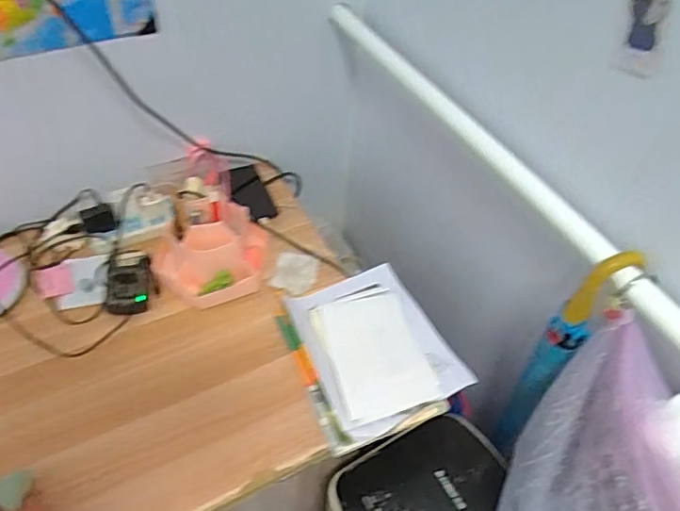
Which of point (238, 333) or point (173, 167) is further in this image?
point (173, 167)

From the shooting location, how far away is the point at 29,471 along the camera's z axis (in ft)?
2.31

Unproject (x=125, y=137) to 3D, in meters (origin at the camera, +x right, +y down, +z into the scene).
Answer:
(-0.355, -0.196, 0.894)

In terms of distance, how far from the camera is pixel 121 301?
851 millimetres

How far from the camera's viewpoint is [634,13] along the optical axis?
55.9 cm

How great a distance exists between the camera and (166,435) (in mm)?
753

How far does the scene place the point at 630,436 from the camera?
59.1cm

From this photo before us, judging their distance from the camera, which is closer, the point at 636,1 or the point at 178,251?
the point at 636,1

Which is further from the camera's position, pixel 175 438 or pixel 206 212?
pixel 206 212

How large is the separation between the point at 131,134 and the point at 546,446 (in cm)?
78.6

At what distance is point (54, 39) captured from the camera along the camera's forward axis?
0.76 meters

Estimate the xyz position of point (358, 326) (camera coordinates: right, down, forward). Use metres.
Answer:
(0.029, 0.113, 0.855)

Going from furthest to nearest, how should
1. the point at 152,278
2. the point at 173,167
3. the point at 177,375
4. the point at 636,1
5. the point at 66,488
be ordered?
the point at 173,167, the point at 152,278, the point at 177,375, the point at 66,488, the point at 636,1

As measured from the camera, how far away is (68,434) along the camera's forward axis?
2.466 ft

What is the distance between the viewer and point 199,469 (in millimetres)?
728

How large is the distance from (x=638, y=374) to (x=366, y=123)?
2.387 feet

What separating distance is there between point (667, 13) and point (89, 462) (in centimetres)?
86.0

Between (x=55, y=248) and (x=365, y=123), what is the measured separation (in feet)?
2.12

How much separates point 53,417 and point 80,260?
282 millimetres

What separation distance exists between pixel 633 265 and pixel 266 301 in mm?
543

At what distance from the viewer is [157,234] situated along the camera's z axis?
94.2cm

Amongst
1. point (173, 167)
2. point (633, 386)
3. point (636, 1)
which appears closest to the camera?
point (636, 1)

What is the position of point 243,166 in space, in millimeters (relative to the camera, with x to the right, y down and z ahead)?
(-195, -179, 1089)
